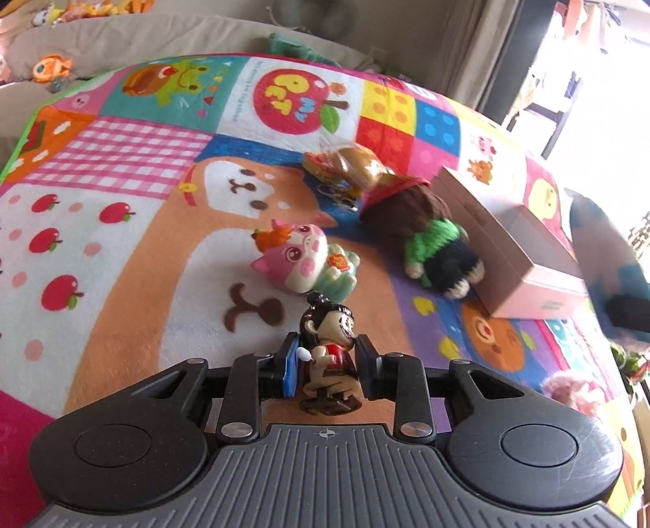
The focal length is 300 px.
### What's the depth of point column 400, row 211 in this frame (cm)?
26.4cm.

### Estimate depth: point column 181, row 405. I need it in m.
0.064m.

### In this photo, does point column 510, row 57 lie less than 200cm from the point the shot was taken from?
Yes.

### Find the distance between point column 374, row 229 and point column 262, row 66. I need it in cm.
33.1cm.

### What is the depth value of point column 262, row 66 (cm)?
39.5cm.

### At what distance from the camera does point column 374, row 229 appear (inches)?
11.7in.

